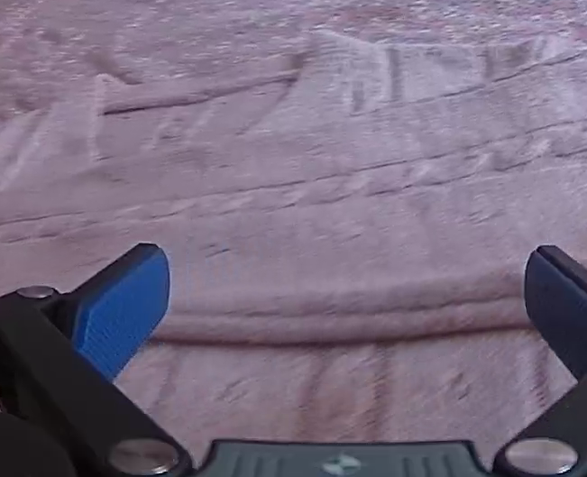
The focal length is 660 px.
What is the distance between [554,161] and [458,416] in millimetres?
114

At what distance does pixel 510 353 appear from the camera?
0.652ft

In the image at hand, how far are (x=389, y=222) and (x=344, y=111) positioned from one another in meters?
0.10

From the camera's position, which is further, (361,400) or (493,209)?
(493,209)

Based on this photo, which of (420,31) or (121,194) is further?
(420,31)

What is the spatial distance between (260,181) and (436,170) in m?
0.08

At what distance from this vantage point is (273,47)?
1.420ft

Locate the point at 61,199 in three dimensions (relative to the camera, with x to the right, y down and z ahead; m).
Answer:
(-0.120, -0.017, 0.337)

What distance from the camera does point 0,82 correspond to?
0.57 m

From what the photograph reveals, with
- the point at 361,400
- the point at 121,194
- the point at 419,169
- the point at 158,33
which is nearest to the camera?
the point at 361,400

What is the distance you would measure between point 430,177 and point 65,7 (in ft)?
2.17

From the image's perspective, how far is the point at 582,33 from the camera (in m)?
0.34

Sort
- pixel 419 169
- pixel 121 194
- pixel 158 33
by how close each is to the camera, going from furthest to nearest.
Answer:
pixel 158 33 → pixel 121 194 → pixel 419 169

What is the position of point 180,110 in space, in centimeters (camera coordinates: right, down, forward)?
(-6.7, -7.5, 39.4)

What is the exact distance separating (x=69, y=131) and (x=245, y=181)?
0.16 meters

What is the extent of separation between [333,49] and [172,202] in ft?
0.47

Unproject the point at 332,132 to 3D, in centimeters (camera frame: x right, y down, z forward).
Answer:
(1.8, -4.9, 31.1)

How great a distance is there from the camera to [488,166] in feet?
0.85

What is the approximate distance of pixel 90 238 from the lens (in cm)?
30.2

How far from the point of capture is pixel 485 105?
11.45 inches

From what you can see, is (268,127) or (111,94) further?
(111,94)

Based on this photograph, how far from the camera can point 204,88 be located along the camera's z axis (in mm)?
404

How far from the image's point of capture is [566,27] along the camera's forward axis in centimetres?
35.4
